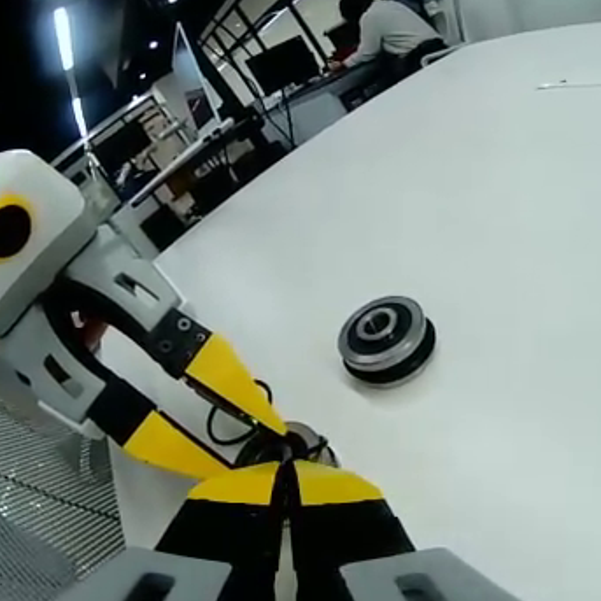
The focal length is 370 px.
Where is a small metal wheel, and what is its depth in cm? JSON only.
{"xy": [388, 340], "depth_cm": 15.1}
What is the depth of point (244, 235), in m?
0.435
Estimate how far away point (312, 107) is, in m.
2.072
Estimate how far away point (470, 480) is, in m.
0.100
